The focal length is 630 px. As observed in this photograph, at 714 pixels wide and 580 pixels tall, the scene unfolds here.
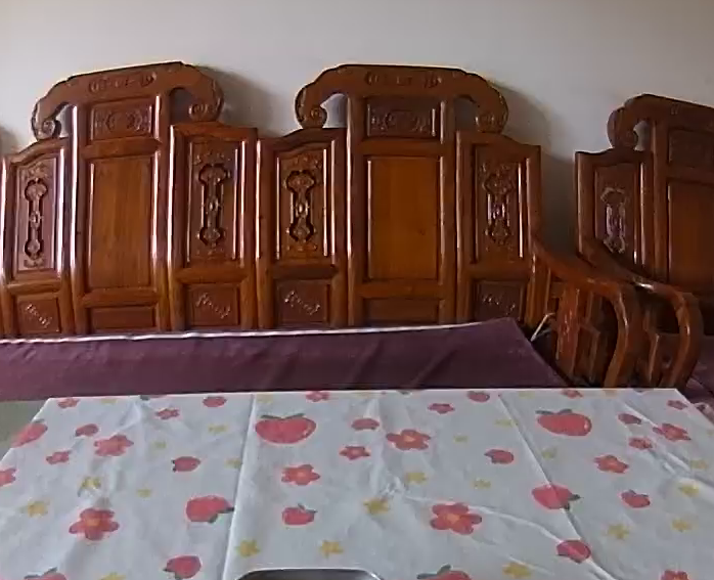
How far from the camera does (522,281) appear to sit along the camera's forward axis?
1.563 m

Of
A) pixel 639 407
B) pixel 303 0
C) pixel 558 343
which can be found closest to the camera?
pixel 639 407

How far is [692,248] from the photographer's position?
1.568 meters

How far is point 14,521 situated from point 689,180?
1716 mm

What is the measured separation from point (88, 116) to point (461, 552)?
143.1cm

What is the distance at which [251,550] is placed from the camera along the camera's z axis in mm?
566

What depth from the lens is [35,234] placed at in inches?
59.80

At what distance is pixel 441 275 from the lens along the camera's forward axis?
5.101 ft

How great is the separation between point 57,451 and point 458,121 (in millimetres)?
1211

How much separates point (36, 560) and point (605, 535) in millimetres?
593

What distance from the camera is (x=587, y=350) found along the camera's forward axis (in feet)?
3.859

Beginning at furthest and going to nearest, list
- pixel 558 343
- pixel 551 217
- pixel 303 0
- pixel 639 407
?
pixel 551 217
pixel 303 0
pixel 558 343
pixel 639 407

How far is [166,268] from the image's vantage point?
5.016ft

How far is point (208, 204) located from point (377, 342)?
54.9 centimetres

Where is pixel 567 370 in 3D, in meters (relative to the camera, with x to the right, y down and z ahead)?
(0.448, 0.162, 1.283)

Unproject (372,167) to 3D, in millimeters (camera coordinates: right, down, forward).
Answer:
(37, -306, 1543)

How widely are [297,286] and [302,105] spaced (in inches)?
17.94

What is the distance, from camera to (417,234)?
61.08 inches

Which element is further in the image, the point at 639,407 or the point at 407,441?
the point at 639,407

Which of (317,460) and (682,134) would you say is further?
(682,134)

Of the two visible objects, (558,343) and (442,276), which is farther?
(442,276)

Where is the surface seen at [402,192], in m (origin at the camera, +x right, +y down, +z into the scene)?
(0.110, -0.243, 1.547)

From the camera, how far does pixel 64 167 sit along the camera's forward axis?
4.972ft
